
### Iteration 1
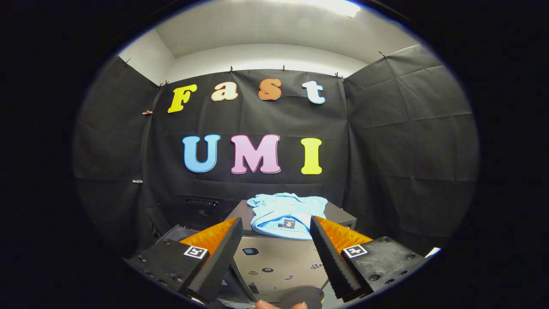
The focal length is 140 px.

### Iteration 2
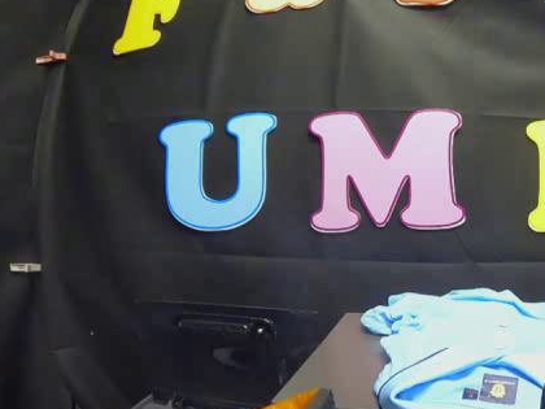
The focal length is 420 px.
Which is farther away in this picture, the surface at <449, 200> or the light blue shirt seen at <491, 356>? surface at <449, 200>
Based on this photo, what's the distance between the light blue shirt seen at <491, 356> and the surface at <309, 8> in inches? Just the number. 41.7
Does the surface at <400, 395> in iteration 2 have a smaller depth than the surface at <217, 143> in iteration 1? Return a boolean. True
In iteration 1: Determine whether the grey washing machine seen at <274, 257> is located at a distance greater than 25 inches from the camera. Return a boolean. False
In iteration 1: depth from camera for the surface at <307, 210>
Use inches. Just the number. 16.3
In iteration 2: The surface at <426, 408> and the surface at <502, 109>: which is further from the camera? surface at <502, 109>
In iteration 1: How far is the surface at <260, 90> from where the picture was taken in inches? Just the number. 41.1
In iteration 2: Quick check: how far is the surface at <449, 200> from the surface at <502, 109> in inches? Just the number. 11.6
